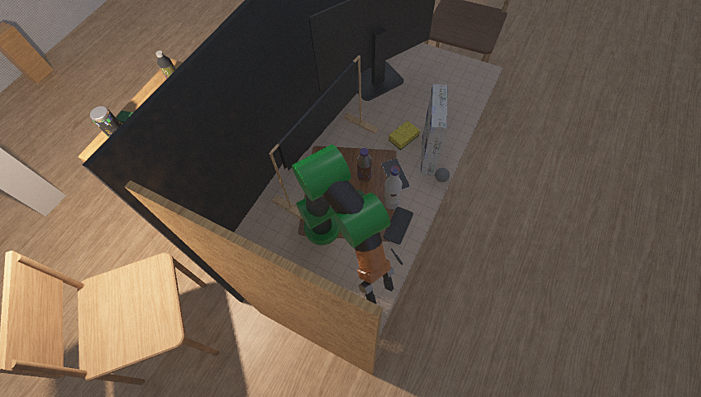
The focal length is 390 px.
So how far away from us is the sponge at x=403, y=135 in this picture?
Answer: From where the picture was taken, the sponge at x=403, y=135 is about 1.60 m away.
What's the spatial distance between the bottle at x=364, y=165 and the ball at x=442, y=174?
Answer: Measured in 3D, the distance from the bottle at x=364, y=165 to the ball at x=442, y=174 is 0.30 m.
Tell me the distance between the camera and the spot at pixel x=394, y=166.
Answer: The camera's distance to the spot at pixel x=394, y=166 comes out to 1.30 m.
